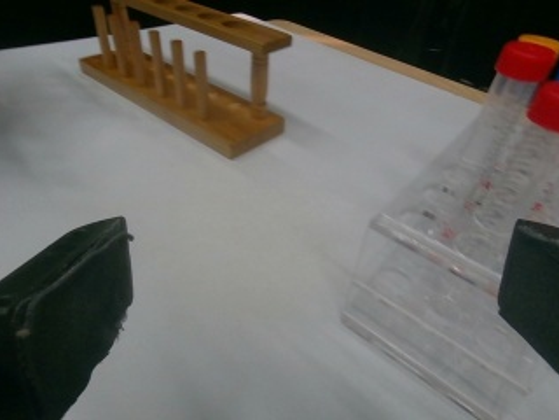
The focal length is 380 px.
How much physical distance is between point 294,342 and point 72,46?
481mm

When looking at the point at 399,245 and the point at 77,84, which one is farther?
the point at 77,84

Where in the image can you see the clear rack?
(465, 289)

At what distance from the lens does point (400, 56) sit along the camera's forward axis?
149.9 cm

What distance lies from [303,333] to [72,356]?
0.470ft

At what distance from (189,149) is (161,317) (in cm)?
16.1

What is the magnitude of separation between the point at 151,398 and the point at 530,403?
17.2 centimetres

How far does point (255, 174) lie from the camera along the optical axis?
0.297 m

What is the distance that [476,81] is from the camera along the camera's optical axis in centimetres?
203.4

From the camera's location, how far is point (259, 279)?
218 mm

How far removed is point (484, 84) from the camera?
202.2cm

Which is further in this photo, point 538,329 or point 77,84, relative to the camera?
point 77,84

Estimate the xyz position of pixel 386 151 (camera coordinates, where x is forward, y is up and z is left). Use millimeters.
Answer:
(337, 52, -95)

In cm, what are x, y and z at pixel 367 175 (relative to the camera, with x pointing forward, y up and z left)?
(30.6, 2.7, -7.1)

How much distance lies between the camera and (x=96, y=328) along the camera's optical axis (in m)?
0.070

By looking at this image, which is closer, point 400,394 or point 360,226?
point 400,394

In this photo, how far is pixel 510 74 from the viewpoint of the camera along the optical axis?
167 millimetres

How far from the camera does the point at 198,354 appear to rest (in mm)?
181
